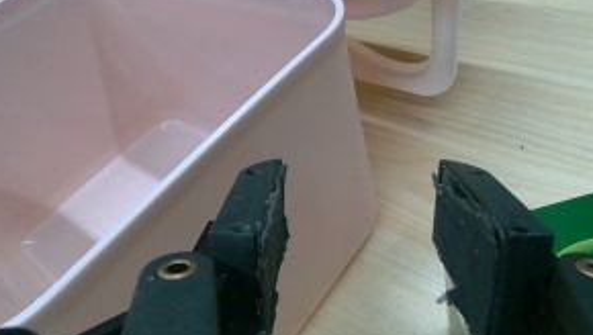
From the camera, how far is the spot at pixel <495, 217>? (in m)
0.072m
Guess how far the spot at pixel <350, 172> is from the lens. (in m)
0.193m
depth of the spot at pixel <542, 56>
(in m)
0.295m
